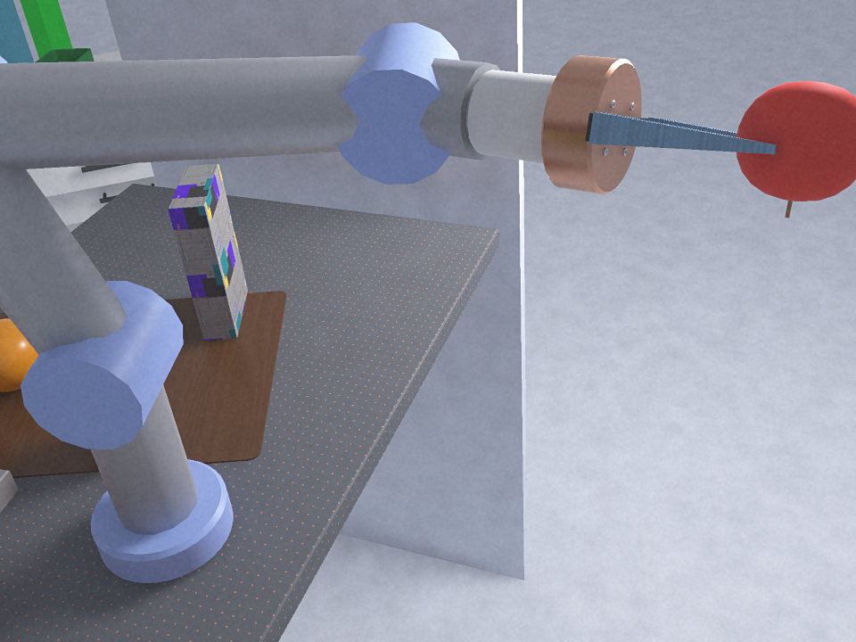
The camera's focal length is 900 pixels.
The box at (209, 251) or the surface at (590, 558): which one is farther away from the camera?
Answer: The surface at (590, 558).
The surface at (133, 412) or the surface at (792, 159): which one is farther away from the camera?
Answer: The surface at (133, 412).
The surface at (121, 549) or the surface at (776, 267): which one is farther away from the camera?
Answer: The surface at (776, 267).
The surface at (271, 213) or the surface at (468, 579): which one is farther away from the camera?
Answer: The surface at (468, 579).
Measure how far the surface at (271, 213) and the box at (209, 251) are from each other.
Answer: Around 30.4 cm.
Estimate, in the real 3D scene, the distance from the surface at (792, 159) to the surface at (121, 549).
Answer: Around 56.5 cm.
